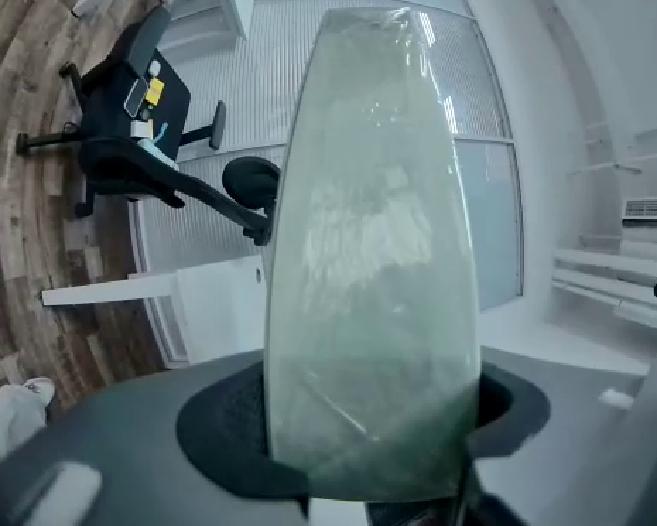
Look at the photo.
Determine the distance from the surface at (329, 204) to the folder at (375, 279). Answer: 3.2cm.
Determine the distance from the surface at (346, 291) to the surface at (479, 144). Answer: 144.5cm.
Determine the distance from the surface at (546, 168) to the surface at (455, 120). Answer: 86.1cm.
Determine the distance from the surface at (558, 340) to the surface at (561, 224). Answer: 89.1cm.
how far away is the folder at (375, 279) from the camera in this shot Answer: 7.4cm.
